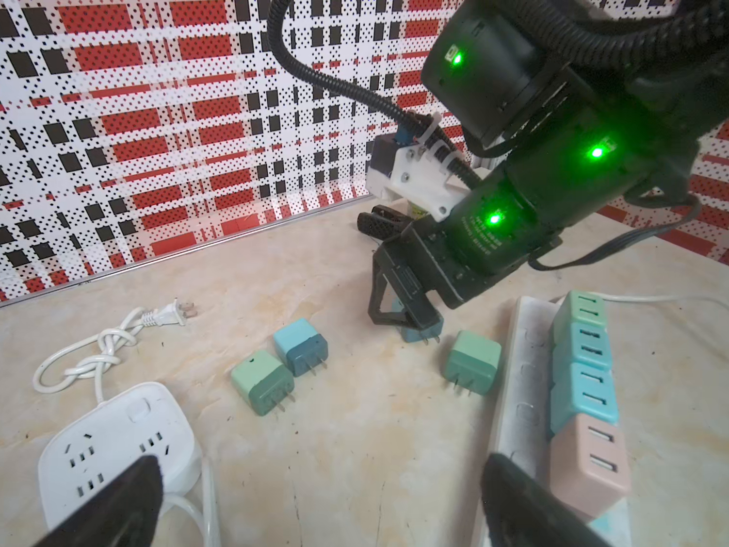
Say the white socket block @ (121, 443) is blown rightward. Does it drift toward the middle or the edge of the image? The middle
If the camera photo were rotated 360 degrees, which side of the white socket block @ (121, 443) would the power strip @ (524, 393) appear on: right or left? Right
Gust hitting the power strip @ (524, 393) on its outward-facing side: would it move right or left in the photo? Left
